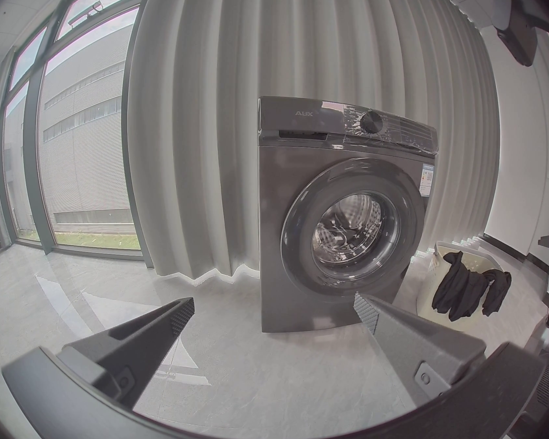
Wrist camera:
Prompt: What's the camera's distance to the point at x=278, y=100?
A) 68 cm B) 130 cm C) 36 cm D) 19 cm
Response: C

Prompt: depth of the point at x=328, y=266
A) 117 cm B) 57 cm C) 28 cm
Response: B

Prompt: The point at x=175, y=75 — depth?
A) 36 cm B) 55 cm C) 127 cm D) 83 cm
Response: B

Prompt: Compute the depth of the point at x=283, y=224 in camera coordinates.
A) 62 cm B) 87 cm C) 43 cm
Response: C

